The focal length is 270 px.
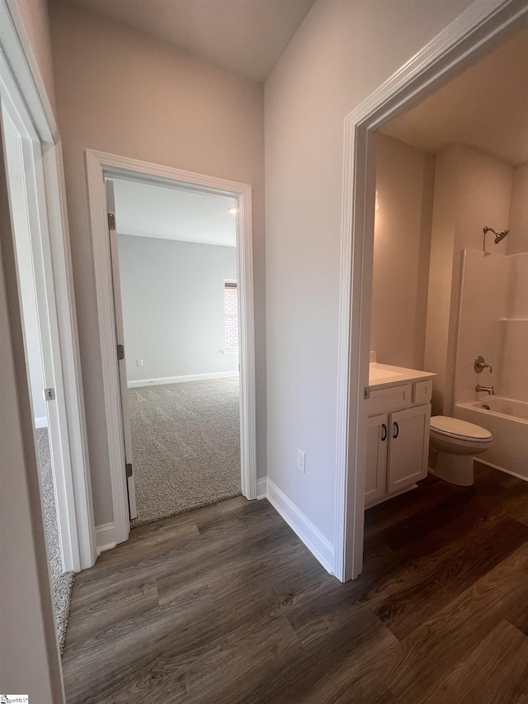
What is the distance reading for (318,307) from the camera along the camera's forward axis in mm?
1455

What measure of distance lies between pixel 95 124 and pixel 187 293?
13.5 ft

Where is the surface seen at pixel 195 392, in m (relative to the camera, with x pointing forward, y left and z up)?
(4.83, 1.21, -0.71)

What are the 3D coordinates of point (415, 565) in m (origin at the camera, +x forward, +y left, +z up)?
(1.47, -0.81, -1.14)

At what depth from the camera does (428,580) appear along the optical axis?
138cm

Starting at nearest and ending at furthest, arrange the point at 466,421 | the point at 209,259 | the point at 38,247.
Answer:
the point at 38,247, the point at 466,421, the point at 209,259

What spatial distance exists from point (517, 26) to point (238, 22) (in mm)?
1342

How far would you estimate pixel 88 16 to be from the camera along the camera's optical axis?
137 cm

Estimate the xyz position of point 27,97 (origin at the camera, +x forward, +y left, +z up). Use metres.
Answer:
(1.01, 0.87, 0.93)

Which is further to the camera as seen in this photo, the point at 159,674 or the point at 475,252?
the point at 475,252

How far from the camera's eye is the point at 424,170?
2.47 metres

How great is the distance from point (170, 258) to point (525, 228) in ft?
16.5

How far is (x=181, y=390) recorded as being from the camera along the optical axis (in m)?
4.93

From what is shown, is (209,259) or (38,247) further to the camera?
(209,259)

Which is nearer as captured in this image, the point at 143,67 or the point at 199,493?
the point at 143,67

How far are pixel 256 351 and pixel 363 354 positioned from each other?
852mm

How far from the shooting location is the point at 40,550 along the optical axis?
2.19ft

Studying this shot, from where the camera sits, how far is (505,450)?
7.76 ft

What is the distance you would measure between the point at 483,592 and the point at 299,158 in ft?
7.90

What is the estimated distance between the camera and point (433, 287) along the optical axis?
2594mm

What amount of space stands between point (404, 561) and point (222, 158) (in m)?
2.57

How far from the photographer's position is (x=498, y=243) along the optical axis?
2.77 m

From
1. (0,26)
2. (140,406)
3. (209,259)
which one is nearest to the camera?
(0,26)
